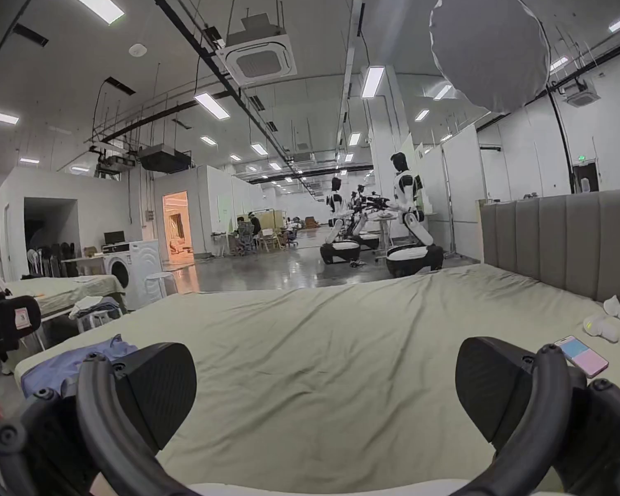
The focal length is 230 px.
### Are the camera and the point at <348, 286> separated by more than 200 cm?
no

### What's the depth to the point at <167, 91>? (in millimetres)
5016 mm

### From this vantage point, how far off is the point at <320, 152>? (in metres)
8.871 m

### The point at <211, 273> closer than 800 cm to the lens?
yes

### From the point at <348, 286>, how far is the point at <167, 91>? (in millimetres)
7499 mm

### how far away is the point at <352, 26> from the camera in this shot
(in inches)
113.8 in

